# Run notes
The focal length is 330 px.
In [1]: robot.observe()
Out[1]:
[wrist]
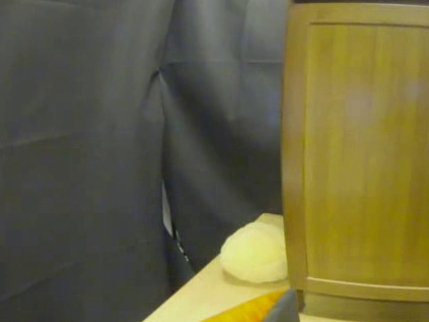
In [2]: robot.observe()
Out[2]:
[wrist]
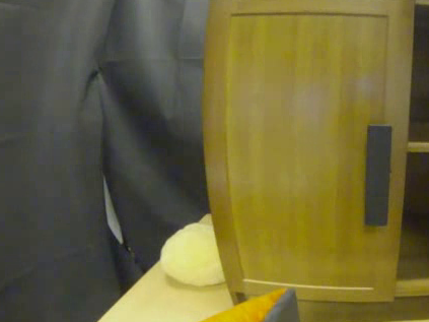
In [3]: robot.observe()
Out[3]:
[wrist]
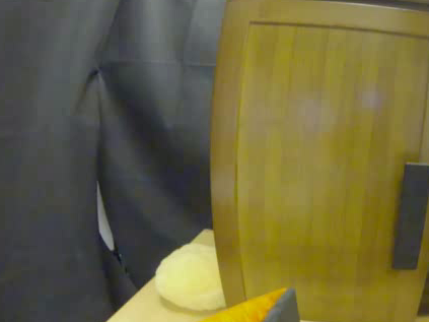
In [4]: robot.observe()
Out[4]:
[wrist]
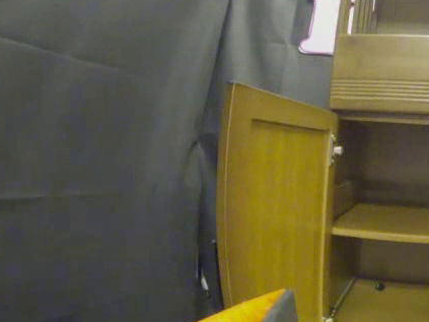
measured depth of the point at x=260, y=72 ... 20.8 inches
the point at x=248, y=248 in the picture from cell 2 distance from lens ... 20.2 inches
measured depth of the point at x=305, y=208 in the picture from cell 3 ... 15.6 inches
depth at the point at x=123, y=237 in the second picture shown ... 50.3 inches
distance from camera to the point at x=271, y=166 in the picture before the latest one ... 15.6 inches
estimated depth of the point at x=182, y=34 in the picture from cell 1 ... 46.9 inches
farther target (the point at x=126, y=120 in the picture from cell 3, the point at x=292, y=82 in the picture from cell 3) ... the point at x=126, y=120 in the picture from cell 3
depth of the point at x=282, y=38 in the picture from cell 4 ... 20.0 inches
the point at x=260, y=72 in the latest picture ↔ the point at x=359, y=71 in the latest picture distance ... 11.3 inches
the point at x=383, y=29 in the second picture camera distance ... 13.8 inches
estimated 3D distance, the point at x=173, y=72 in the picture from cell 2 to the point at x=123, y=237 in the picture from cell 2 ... 28.9 inches
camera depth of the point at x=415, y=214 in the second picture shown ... 29.0 inches
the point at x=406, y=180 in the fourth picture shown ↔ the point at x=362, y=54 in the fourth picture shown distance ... 8.8 inches
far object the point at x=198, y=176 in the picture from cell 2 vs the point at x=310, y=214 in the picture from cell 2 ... the point at x=198, y=176 in the picture from cell 2
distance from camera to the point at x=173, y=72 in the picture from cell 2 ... 43.6 inches
